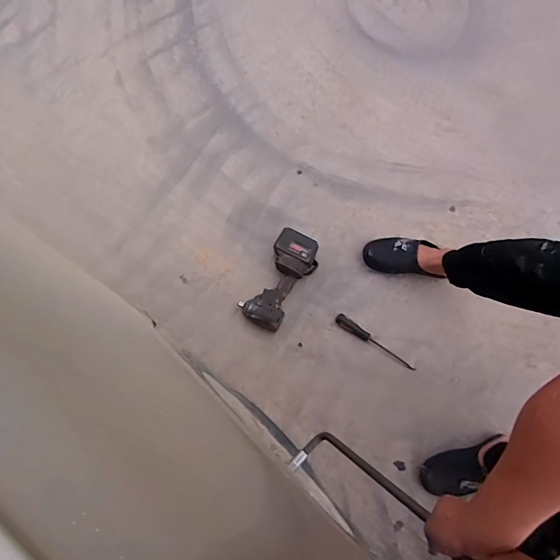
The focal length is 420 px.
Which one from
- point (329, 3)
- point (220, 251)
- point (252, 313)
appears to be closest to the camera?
point (252, 313)

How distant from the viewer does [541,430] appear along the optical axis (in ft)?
1.342

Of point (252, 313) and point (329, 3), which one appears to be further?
point (329, 3)

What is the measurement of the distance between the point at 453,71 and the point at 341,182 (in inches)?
21.37

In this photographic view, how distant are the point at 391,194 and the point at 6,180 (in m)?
1.123

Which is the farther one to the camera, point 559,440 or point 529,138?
point 529,138

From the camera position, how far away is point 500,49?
4.512 feet

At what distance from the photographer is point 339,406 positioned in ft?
3.666

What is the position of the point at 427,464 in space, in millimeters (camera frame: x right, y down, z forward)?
(372, 464, 1050)

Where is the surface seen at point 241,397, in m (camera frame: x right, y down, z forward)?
(-0.100, 0.304, 1.085)

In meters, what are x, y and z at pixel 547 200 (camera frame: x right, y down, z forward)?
(0.790, -0.236, 1.235)

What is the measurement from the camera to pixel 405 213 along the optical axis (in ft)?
4.048

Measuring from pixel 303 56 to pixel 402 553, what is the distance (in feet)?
4.760

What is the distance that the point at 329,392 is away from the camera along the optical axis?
112.5 cm

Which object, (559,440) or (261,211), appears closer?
(559,440)

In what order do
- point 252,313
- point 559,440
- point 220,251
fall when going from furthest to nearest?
1. point 220,251
2. point 252,313
3. point 559,440

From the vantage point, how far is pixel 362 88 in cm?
133.1

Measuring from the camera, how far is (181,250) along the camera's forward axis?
1.194 m

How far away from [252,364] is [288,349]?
0.105 metres

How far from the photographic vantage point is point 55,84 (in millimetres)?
1313

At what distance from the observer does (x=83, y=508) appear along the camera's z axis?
222mm

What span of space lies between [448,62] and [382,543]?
1.424m

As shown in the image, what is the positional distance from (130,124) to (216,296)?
23.48 inches
